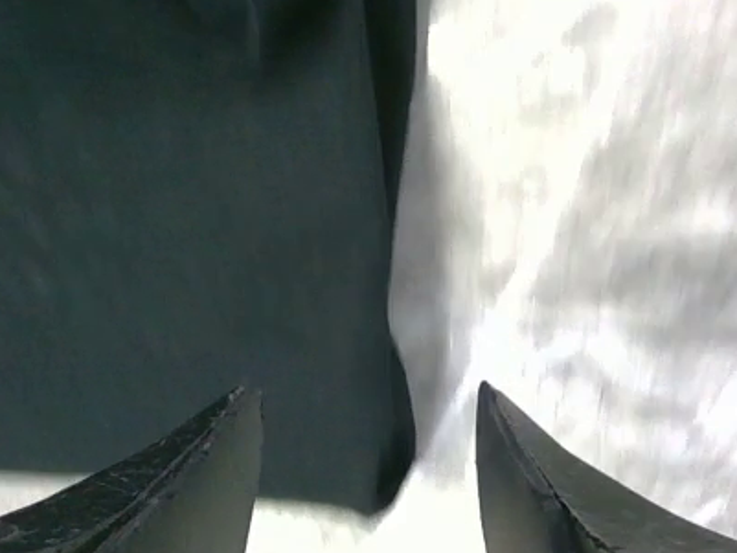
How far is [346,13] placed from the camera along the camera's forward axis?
0.197m

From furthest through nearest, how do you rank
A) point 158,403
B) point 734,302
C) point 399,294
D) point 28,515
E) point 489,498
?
point 158,403 → point 399,294 → point 734,302 → point 489,498 → point 28,515

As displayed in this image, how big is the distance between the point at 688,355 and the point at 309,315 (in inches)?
4.46

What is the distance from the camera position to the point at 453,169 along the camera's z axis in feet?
0.681

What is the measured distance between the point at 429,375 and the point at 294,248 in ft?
0.188

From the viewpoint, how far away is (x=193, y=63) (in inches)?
8.50

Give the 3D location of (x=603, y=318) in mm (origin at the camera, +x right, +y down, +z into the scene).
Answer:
(68, 12, 205)

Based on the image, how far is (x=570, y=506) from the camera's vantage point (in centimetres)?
8.3

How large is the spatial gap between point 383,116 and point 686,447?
130mm

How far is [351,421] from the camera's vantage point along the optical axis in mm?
233

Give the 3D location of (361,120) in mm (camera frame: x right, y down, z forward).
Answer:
(-2, -44, 205)

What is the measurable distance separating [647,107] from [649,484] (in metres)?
0.110

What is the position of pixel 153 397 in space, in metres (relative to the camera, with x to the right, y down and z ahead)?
(-0.075, 0.043, 0.253)

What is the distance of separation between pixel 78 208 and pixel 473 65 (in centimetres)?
13.7

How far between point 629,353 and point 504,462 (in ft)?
0.378

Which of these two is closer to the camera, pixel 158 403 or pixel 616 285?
pixel 616 285

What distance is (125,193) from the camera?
0.237 metres

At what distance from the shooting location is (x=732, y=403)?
7.88 inches

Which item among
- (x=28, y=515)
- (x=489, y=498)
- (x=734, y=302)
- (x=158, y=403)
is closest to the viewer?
(x=28, y=515)

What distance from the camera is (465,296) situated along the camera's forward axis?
0.707 ft

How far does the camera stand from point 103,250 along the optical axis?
0.245 m

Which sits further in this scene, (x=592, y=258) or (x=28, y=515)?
(x=592, y=258)

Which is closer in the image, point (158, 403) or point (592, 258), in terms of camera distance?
point (592, 258)
